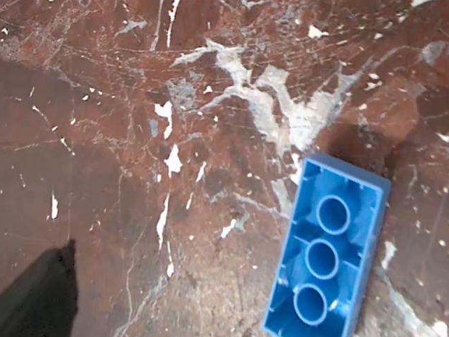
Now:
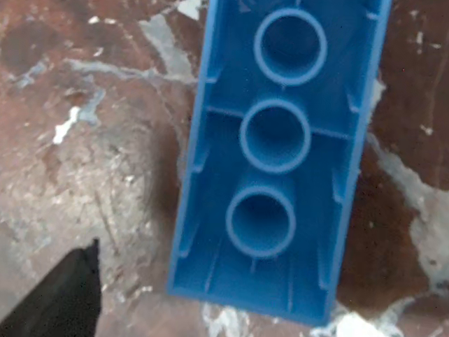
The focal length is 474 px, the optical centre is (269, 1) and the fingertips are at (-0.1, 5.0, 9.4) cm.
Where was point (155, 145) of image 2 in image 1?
[269, 251]
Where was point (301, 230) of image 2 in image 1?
[330, 313]
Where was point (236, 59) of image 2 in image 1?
[307, 215]
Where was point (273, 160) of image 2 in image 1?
[320, 272]
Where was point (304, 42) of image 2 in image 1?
[340, 214]
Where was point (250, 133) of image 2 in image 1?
[310, 254]
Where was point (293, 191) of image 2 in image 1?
[328, 292]
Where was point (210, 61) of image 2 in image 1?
[295, 213]
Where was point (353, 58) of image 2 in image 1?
[362, 228]
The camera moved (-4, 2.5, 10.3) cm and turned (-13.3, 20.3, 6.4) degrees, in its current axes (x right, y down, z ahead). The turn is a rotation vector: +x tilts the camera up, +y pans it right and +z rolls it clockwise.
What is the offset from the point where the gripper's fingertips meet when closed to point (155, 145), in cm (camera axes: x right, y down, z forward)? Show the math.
In image 1: (269, 251)
Lens distortion: small, but non-square pixels can throw off triangulation
Estimated depth ~ 11.3 cm
Right of the camera ~ -2.7 cm
Down from the camera ~ 3.2 cm
Offset = (right, down, depth) - fingertips = (-2.7, 3.2, 11.3) - (-0.1, 5.0, 9.4) = (-2.6, -1.8, 1.9) cm
Would the fingertips close on that exact spot? no
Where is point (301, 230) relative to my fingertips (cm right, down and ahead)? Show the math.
In image 1: (330, 313)
Lens distortion: small
With the camera's turn undone = (330, 313) rotated by (13.3, -20.3, -6.4) degrees = (188, 176)
Disparity in x = 188 - 301 = -113 px
Pixels from centre = 188 - 269 = -81 px
Depth = (focal length * move right - pixels from centre * move ahead) / disparity = (474 * (-4) - (-81) * 10.3) / (-113) = (-1896 - (-834.3)) / (-113) = -1061.7 / (-113) = 9.4 cm
Right of the camera ~ 0.6 cm
Down from the camera ~ 4.3 cm
Offset = (right, down, depth) - fingertips = (0.6, 4.3, 9.4) - (-0.1, 5.0, 9.4) = (0.7, -0.7, 0.0) cm
Would the fingertips close on that exact spot? yes
